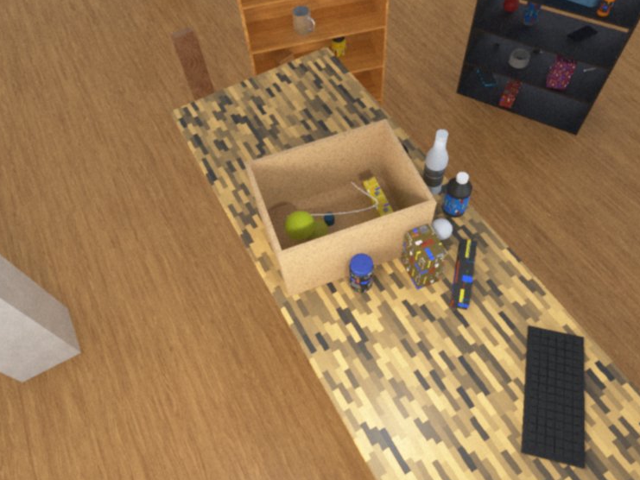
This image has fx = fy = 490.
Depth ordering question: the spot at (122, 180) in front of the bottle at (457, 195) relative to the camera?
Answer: No
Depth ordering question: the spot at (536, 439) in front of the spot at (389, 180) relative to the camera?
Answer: Yes
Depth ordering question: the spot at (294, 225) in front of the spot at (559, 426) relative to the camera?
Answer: No
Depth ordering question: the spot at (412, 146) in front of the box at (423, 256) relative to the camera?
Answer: No
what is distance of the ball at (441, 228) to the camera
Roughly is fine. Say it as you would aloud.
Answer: One hundred thirty-three centimetres
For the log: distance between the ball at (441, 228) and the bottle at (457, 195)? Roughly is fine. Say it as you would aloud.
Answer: Ten centimetres
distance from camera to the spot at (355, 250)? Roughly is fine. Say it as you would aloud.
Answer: One hundred twenty-four centimetres
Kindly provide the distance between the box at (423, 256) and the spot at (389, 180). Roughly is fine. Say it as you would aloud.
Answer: Thirty-four centimetres
